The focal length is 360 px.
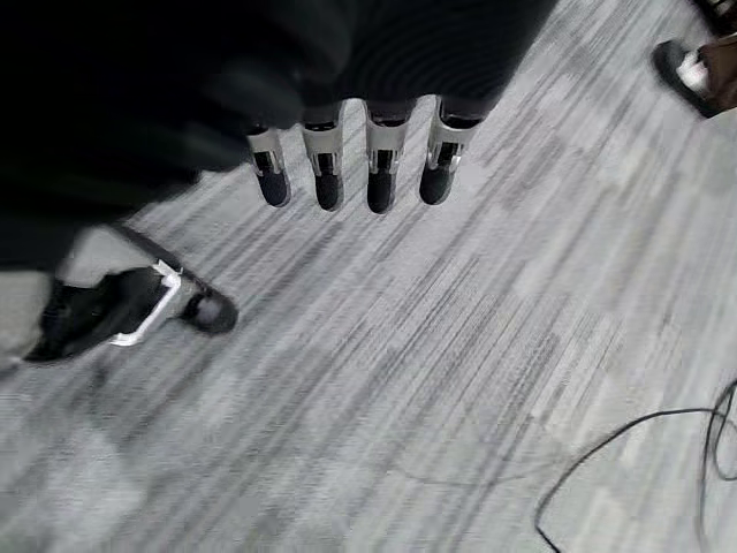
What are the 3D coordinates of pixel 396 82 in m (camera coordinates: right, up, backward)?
(0.009, 0.044, -0.076)

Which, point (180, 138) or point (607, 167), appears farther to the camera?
point (607, 167)

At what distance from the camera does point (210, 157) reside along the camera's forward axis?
3.71 inches

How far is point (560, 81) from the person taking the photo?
747 millimetres

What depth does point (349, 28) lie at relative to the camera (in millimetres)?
60

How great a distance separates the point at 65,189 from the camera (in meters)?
0.10

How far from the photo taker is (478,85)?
0.07 m

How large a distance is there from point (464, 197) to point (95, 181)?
61.9 centimetres

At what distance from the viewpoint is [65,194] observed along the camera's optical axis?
0.10m

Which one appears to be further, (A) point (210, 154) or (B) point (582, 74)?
(B) point (582, 74)

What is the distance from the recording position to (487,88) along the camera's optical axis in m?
0.08

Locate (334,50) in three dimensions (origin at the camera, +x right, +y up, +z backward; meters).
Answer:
(-0.003, 0.042, -0.063)

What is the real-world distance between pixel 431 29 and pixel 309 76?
0.02 meters

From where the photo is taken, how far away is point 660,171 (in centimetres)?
78.9

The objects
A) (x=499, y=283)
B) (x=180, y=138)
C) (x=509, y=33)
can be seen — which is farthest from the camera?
(x=499, y=283)

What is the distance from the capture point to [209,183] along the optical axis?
506 mm

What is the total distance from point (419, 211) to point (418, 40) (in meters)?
0.56

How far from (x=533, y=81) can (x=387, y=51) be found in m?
0.84

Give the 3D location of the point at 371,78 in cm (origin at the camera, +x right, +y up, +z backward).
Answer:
(0.4, 4.4, -7.4)

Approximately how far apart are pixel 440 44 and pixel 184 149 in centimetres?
6.3

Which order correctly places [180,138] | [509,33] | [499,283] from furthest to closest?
[499,283]
[180,138]
[509,33]

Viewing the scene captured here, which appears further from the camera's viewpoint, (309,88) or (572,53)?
(572,53)

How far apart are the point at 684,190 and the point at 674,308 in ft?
0.92
